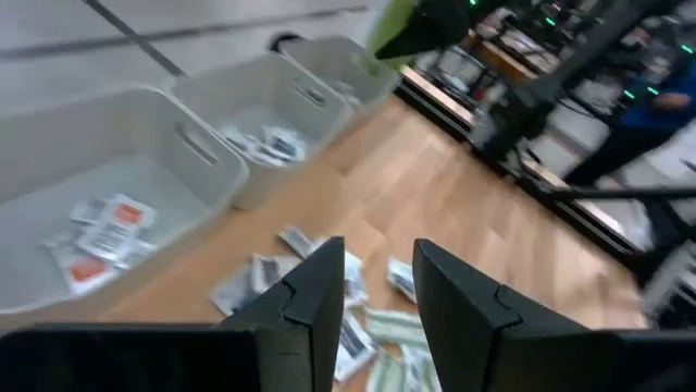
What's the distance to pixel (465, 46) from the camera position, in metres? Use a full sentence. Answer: Pixel (465, 46) is at a depth of 1.608m.
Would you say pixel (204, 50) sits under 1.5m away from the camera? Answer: no
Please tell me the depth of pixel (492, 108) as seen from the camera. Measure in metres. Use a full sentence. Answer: The z-distance from the camera to pixel (492, 108) is 0.744m.
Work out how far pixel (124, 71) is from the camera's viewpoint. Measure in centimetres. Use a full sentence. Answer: Relative to the camera, pixel (124, 71) sits at a depth of 168.9cm.
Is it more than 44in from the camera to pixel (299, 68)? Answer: no
